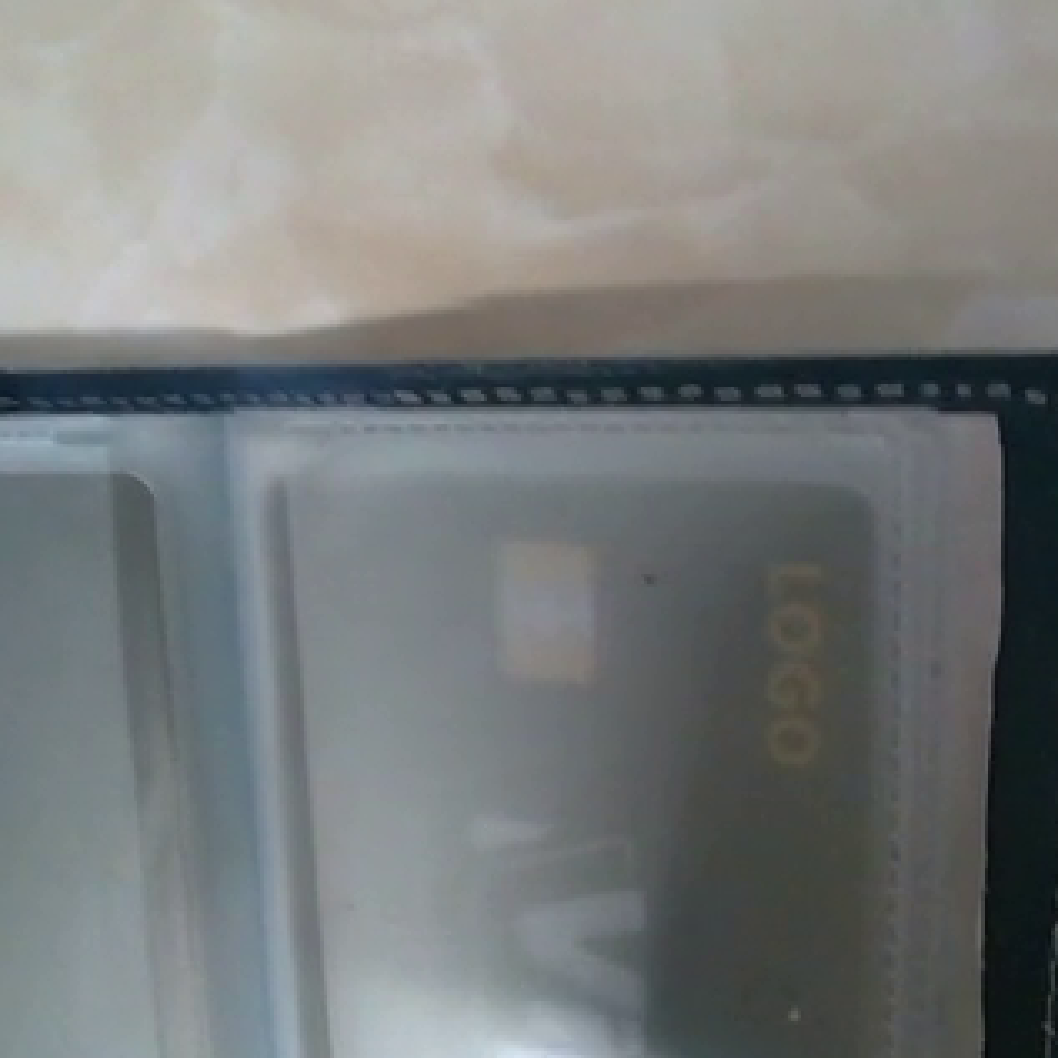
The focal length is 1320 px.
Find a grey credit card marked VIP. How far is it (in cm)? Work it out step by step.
Position in the image: (595, 709)
Edges: (315, 828), (886, 814)
Apparent span = sqrt((886 - 315)**2 + (828 - 814)**2) = 571 px
Physical span ~ 4.8 cm
Distance from the camera = focal length * physical span / apparent span = 1320 * 4.8 / 571 = 11.1 cm
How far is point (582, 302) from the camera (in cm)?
11.2
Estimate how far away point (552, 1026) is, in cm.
11.2
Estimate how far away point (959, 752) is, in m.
0.101
